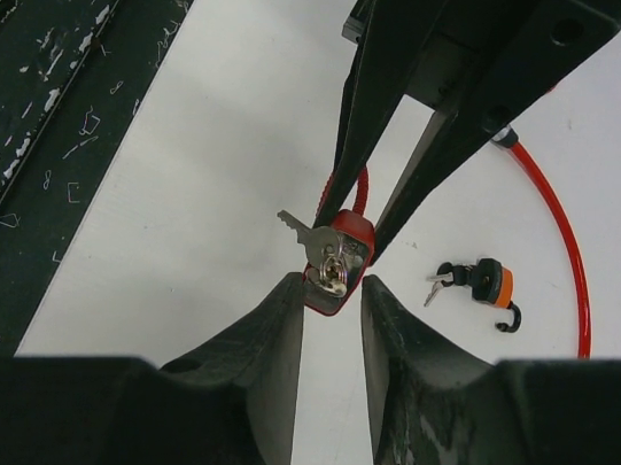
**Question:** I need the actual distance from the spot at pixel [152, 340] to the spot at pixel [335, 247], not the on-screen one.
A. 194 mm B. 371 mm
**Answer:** A

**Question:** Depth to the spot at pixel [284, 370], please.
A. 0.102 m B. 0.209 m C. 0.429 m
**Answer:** A

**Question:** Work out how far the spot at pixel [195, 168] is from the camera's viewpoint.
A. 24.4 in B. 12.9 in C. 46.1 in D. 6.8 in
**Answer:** B

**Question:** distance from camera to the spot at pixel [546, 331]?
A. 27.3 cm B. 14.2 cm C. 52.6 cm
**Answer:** C

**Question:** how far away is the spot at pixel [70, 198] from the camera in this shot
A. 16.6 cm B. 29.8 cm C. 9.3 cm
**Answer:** B

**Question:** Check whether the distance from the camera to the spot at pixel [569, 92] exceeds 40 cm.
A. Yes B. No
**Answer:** A

